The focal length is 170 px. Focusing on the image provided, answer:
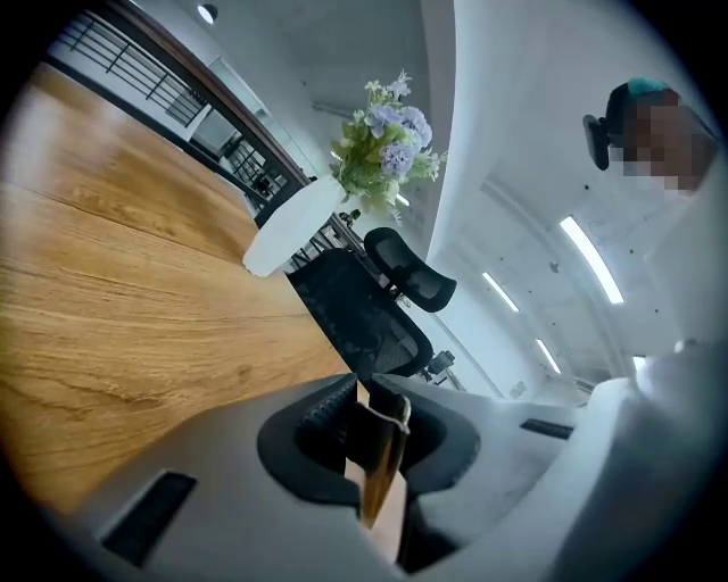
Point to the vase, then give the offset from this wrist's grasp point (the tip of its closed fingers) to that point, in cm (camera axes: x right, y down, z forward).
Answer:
(295, 226), offset (-11.7, -15.6, 14.8)

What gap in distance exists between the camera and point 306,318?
1.055 feet

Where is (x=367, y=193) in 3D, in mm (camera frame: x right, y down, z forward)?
(9, -168, 275)

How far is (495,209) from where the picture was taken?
2567 millimetres

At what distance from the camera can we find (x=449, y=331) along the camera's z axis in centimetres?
441.5

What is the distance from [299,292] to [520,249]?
403.9cm

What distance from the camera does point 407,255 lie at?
587mm

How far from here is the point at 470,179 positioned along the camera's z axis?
77.76 inches

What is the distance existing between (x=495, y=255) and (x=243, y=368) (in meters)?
4.767

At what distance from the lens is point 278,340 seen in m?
0.213

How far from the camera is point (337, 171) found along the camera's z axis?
9.56 inches

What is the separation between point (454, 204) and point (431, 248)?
4.072 ft

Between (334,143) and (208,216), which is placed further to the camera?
(208,216)

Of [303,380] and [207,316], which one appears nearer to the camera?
[207,316]

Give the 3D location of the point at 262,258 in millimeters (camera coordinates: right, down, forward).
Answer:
(-169, -54, 263)

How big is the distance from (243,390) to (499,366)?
5928 millimetres

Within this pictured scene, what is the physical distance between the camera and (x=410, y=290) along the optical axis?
1.713 feet

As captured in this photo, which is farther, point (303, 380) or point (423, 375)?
point (423, 375)
